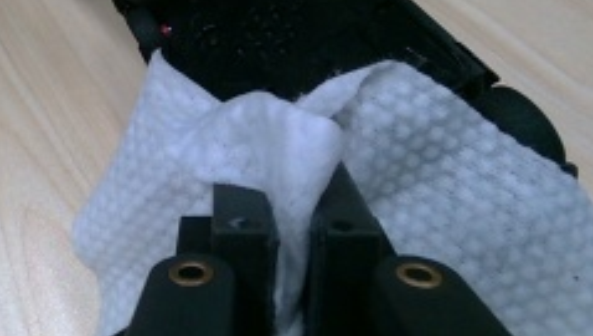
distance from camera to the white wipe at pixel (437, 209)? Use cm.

Around 10.2 cm.

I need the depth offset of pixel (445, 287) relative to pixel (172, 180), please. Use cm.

Around -2.5 cm.

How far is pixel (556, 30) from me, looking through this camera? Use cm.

Around 19.0 cm.

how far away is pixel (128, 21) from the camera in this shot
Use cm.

Around 15.5 cm.

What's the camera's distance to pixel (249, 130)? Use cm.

Around 9.2 cm.

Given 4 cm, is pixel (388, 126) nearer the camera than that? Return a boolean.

False

